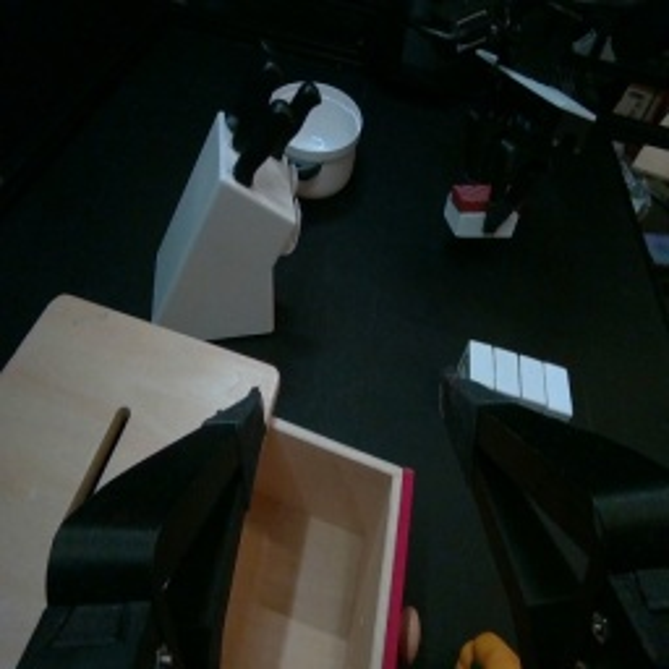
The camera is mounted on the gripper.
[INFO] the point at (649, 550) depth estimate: 72 millimeters.
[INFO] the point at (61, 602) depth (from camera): 68 millimeters.
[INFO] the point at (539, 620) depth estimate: 100 millimeters.
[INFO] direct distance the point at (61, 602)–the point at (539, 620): 103 millimeters.
